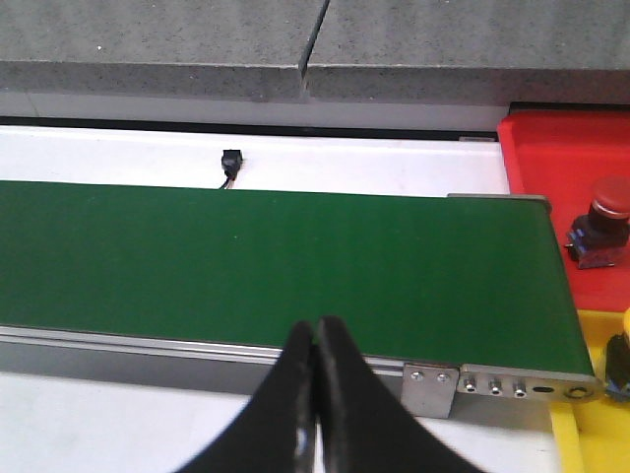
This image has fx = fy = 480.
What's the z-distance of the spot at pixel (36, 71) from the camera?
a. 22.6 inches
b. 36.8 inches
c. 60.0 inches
a

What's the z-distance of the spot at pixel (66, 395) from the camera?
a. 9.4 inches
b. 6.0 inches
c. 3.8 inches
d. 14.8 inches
d

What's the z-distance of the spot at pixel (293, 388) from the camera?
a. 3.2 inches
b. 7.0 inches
a

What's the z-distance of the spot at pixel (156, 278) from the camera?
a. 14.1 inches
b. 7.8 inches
a

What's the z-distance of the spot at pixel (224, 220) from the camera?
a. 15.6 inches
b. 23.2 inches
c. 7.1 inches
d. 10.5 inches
a

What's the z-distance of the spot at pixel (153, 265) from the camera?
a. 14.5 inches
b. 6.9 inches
a

